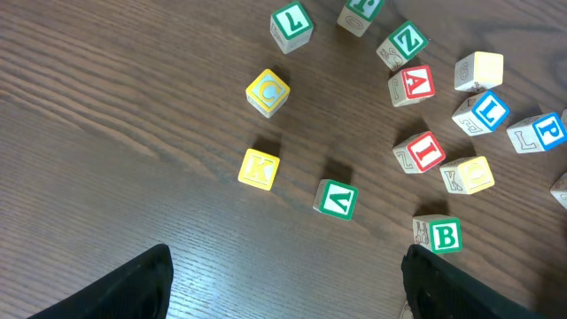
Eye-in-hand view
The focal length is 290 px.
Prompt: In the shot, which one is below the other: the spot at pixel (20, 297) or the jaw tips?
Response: The spot at pixel (20, 297) appears below the jaw tips in the shot.

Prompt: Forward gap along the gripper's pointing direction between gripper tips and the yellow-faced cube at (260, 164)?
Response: The yellow-faced cube at (260, 164) is 0.154 metres ahead.

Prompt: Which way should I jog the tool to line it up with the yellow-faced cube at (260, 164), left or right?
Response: Left, judging by the image.

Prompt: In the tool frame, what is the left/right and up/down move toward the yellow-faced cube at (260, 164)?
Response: It's 0.021 metres left and 0.042 metres down.

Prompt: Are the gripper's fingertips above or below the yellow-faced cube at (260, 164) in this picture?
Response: The gripper's fingertips appear below the yellow-faced cube at (260, 164) in the picture.

